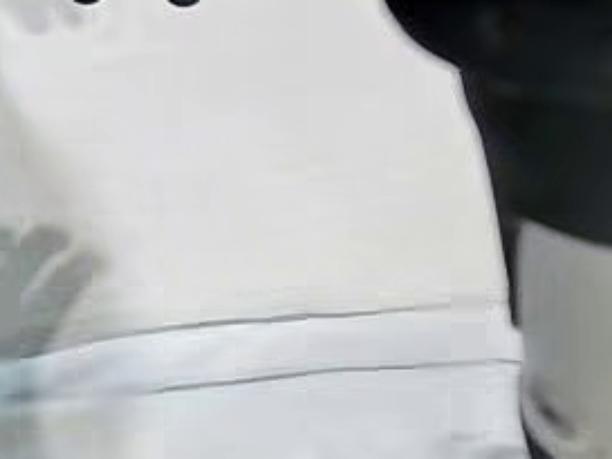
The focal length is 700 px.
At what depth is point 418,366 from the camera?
1.156ft

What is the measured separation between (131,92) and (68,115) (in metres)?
0.027

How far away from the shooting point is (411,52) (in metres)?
0.372

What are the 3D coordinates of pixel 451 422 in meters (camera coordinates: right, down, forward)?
(0.065, 0.088, 0.357)

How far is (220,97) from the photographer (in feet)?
0.975

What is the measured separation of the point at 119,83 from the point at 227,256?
0.282ft

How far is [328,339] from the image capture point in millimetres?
324

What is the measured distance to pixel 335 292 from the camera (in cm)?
33.4

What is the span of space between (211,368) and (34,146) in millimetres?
115

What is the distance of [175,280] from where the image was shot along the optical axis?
0.286 meters

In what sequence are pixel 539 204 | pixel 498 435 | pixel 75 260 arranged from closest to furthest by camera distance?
pixel 539 204 < pixel 75 260 < pixel 498 435

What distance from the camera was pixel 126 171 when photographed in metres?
0.277

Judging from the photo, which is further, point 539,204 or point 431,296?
point 431,296

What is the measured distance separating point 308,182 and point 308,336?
0.225 ft

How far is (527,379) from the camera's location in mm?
95

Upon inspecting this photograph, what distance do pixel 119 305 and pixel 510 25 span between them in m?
0.241

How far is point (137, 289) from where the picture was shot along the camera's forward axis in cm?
28.1

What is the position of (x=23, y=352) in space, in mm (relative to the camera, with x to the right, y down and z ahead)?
(-112, 50, 272)

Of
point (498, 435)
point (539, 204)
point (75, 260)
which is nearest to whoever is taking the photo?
point (539, 204)

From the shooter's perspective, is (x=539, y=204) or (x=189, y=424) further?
(x=189, y=424)

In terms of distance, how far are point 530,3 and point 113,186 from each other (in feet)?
0.779

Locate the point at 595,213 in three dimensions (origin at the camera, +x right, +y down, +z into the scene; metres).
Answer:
(0.025, -0.002, 0.069)

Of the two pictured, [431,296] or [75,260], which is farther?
[431,296]
